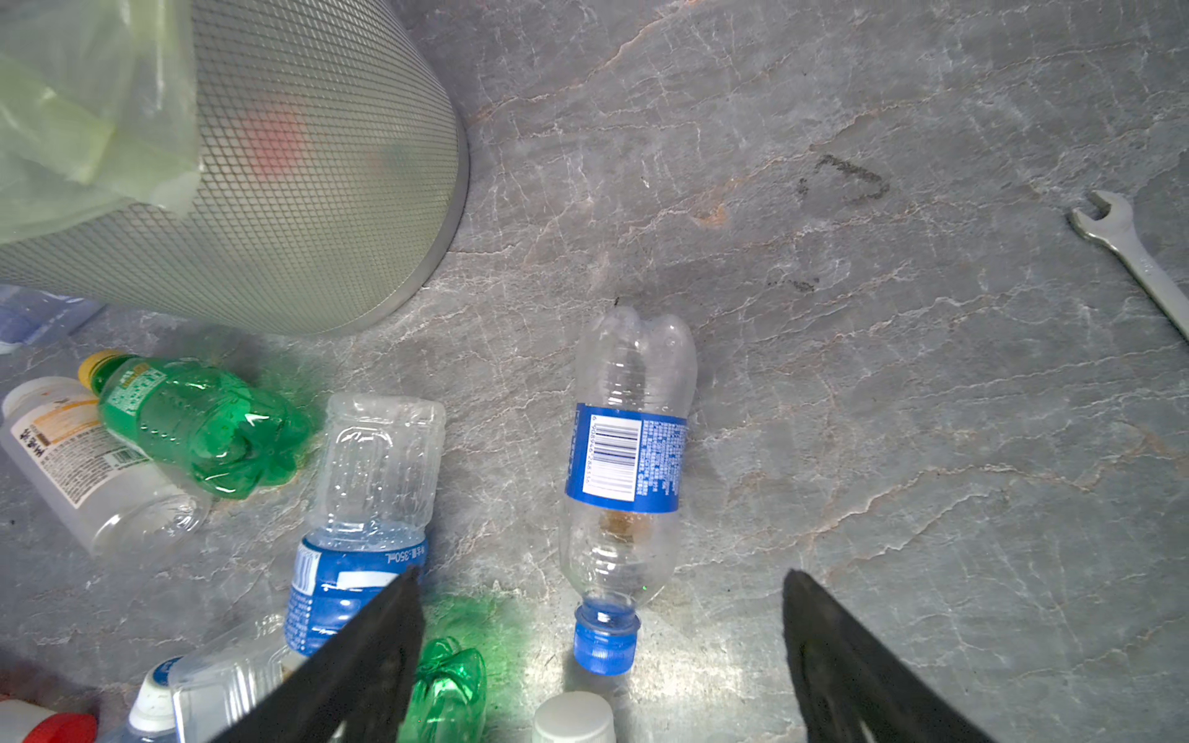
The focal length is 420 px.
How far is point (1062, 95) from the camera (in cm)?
23.1
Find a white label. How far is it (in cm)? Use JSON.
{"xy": [613, 450], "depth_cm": 19.3}
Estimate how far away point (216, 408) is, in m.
0.245
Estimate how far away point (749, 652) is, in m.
0.219
